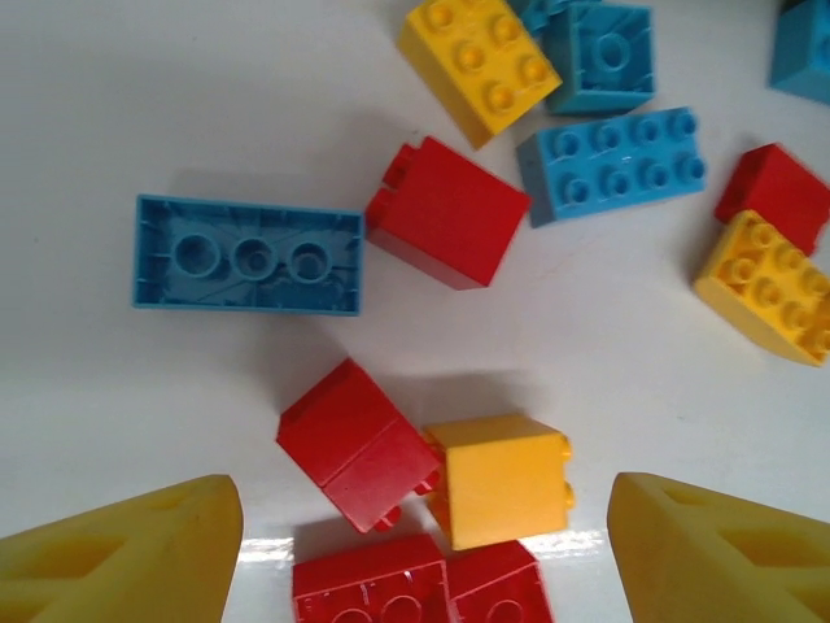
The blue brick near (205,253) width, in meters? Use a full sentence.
The blue brick near (205,253) has a width of 0.03 m.
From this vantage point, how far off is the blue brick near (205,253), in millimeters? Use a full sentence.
The blue brick near (205,253) is at a depth of 153 mm.
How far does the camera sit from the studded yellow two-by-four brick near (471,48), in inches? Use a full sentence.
The z-distance from the camera to the studded yellow two-by-four brick near (471,48) is 6 in.
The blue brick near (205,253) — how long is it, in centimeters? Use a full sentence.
The estimated length of the blue brick near (205,253) is 6 cm.
